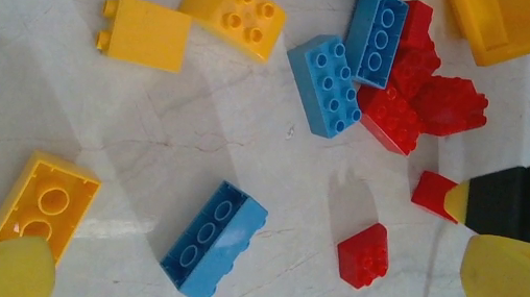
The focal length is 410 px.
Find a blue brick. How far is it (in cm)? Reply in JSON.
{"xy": [213, 242], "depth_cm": 23.4}
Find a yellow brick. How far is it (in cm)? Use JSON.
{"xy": [43, 200], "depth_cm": 18.7}
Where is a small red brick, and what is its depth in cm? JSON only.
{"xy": [362, 254], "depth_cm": 31.3}
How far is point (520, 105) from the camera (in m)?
0.45
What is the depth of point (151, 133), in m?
0.23
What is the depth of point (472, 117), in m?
0.36
